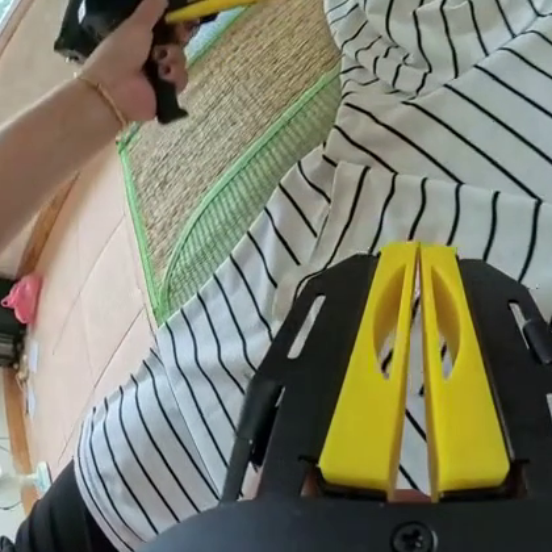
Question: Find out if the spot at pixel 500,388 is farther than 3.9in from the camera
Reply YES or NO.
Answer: NO.

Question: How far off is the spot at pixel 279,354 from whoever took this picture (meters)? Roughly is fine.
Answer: 0.09m.

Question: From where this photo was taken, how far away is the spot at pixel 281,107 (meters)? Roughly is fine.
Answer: 0.38m.

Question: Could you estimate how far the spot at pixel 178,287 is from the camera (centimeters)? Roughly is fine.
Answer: 40cm.

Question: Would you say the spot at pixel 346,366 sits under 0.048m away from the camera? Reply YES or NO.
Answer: NO.

